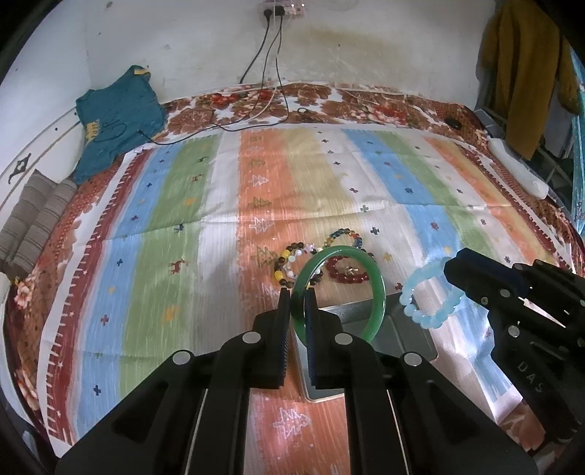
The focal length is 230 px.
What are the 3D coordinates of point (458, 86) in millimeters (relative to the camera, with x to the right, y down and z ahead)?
(914, -870, 785)

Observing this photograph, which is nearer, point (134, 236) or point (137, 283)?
point (137, 283)

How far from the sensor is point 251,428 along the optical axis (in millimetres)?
173

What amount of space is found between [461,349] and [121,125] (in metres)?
1.10

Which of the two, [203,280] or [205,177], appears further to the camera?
[205,177]

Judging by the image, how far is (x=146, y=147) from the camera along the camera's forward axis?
0.58 meters

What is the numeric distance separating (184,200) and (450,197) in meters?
0.62

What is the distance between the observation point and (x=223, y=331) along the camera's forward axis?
0.25 m

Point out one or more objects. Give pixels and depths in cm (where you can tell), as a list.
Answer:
- striped cloth (175, 205): 40.2 cm
- shallow grey tray (406, 328): 23.3 cm
- green bangle (380, 296)

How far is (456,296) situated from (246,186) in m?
0.41

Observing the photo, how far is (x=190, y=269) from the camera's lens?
309mm

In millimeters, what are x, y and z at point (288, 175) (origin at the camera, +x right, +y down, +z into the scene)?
(-18, -142, 471)

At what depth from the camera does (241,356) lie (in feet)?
0.22

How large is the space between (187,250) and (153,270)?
6.7 cm

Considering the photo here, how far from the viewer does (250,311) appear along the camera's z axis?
0.889 feet

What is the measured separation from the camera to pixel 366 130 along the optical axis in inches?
26.22

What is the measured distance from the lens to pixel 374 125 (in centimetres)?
70.8
